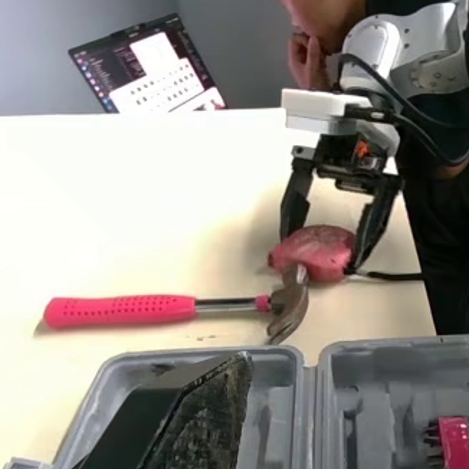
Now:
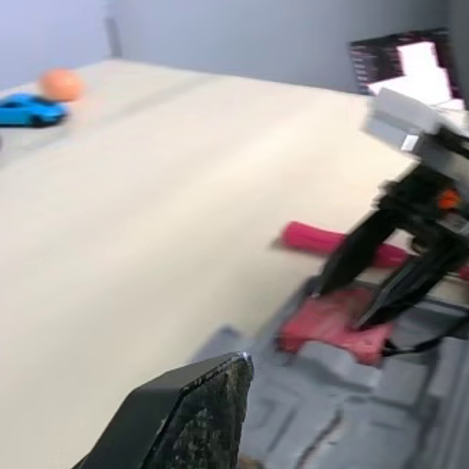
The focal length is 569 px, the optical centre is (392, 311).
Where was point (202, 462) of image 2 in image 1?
on the gripper
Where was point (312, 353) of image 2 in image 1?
hidden
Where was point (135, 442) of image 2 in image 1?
on the gripper
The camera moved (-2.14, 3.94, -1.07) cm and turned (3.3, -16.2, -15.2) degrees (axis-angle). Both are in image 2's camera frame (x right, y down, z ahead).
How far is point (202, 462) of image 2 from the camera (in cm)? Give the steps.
Same point in image 1: it moves with the camera, so can't triangulate
Depth ≈ 7.7 cm
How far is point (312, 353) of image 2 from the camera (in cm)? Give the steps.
Same point in image 1: hidden, so can't triangulate
Depth ≈ 32.3 cm
